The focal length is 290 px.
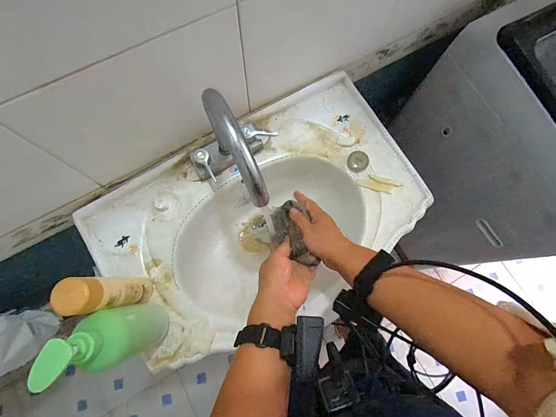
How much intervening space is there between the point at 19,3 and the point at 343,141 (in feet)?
1.85

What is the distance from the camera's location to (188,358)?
521 mm

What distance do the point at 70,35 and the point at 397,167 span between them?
0.63 meters

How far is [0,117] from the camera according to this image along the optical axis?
0.36m

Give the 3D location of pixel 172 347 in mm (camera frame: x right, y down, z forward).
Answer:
(-193, 254, 534)

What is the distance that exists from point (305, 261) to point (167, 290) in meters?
0.29

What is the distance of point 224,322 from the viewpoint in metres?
0.56

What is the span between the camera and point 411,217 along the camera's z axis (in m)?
0.59

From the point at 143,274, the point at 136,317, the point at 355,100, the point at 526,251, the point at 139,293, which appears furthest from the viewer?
the point at 526,251

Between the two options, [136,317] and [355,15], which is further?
[355,15]

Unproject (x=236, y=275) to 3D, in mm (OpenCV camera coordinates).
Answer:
(-92, 150, 650)

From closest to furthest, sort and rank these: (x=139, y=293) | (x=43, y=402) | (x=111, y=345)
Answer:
(x=111, y=345) → (x=139, y=293) → (x=43, y=402)

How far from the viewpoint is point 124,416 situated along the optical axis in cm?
115.5

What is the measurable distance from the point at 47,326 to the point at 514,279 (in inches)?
71.15

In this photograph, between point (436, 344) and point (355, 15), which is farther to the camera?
point (355, 15)

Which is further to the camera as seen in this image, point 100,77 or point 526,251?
point 526,251

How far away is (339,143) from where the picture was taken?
0.63 m

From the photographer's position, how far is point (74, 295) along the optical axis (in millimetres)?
354

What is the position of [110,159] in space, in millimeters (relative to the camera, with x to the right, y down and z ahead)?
(-297, -88, 519)

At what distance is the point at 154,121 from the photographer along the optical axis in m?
0.56

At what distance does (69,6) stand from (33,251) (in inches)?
20.78

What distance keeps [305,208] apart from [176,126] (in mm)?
315

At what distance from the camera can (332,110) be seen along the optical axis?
0.64 metres
